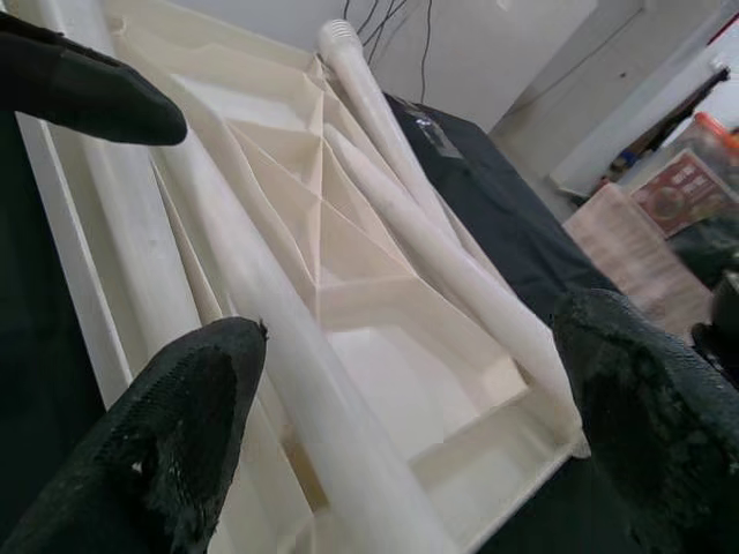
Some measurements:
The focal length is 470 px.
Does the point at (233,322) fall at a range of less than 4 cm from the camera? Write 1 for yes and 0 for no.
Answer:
0
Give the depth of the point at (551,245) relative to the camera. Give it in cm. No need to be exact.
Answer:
about 71 cm
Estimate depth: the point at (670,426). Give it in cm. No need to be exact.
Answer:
about 6 cm
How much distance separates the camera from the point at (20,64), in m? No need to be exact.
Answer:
about 0.15 m
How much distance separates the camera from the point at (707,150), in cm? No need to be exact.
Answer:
about 118 cm
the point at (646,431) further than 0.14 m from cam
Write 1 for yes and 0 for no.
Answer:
0
